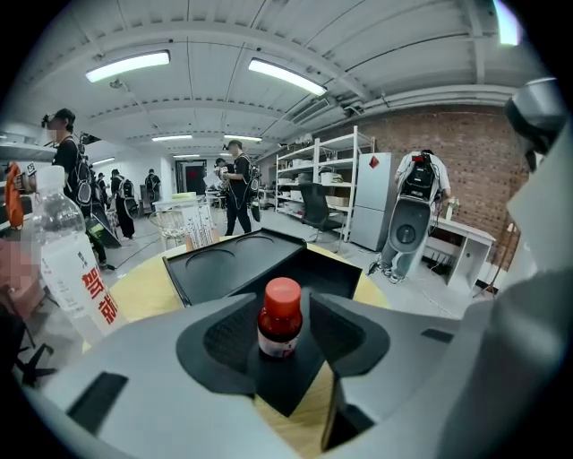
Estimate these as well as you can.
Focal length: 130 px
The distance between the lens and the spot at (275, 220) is 3.81 m.
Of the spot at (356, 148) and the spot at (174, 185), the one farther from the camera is the spot at (174, 185).
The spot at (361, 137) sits 1.89 m from the camera.
